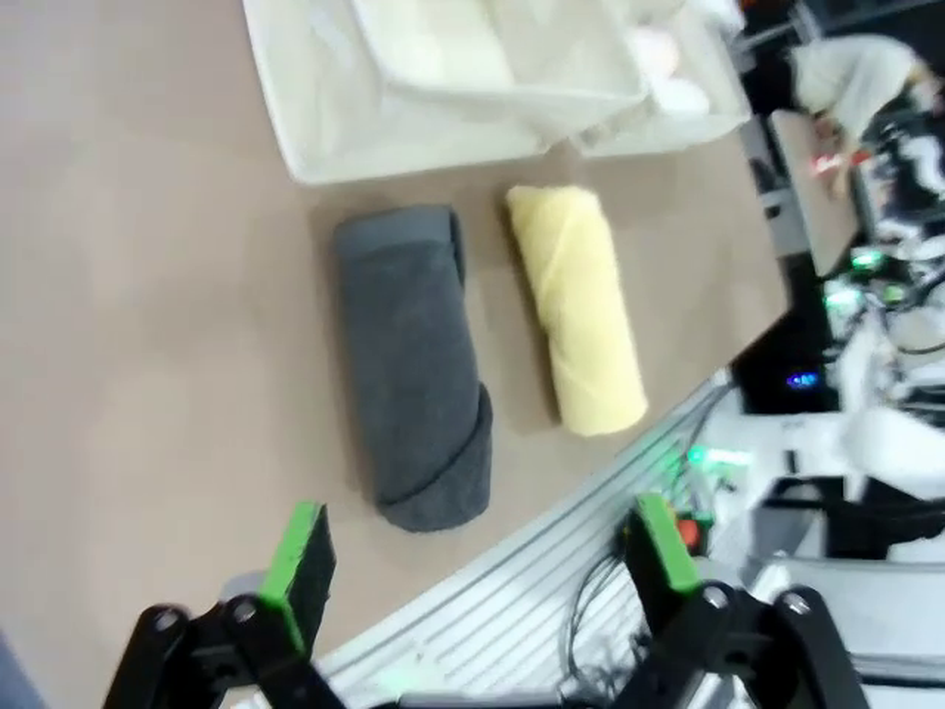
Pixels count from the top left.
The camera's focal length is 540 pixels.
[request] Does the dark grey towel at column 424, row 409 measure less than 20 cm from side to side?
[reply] Yes.
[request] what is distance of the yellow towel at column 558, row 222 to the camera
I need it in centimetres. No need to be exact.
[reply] About 43 cm.
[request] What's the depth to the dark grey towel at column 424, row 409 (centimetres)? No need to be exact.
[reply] About 32 cm.
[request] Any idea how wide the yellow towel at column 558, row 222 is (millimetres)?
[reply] About 71 mm.
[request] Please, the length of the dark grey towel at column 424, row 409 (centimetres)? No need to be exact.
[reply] About 20 cm.
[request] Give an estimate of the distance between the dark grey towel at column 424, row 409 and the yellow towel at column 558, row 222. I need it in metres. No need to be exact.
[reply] About 0.20 m.
